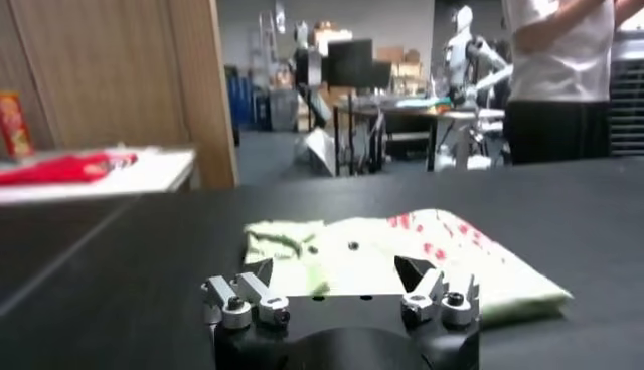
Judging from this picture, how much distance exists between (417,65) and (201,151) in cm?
683.3

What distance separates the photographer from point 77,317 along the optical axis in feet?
1.071

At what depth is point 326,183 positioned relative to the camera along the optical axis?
0.699m

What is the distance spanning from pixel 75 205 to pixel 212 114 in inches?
23.41

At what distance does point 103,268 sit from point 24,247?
163 mm

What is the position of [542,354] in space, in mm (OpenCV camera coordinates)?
(180, 138, 268)

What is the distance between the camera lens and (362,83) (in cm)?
228.1

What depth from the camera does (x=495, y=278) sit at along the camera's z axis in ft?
1.043

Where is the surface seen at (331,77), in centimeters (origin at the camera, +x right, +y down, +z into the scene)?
(6.3, -76.9, 234.9)

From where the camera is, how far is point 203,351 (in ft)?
0.926

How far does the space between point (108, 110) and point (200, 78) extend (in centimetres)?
46.7

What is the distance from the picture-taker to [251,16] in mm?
7417

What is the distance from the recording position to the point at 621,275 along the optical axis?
367 mm

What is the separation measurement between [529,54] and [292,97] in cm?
561.8

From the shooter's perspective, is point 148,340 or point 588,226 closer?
point 148,340

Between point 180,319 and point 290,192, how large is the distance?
36.1cm

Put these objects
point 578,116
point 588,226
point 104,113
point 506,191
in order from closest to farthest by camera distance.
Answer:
point 588,226
point 506,191
point 578,116
point 104,113

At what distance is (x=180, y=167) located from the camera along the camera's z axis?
0.938 m

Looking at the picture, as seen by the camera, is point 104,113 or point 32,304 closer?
point 32,304

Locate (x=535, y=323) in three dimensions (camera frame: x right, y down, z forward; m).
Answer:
(0.197, 0.126, 0.302)

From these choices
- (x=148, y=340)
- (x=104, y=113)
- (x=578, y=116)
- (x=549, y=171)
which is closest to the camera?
(x=148, y=340)

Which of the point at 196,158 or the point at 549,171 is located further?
the point at 196,158

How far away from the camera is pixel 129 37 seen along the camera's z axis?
125.8cm
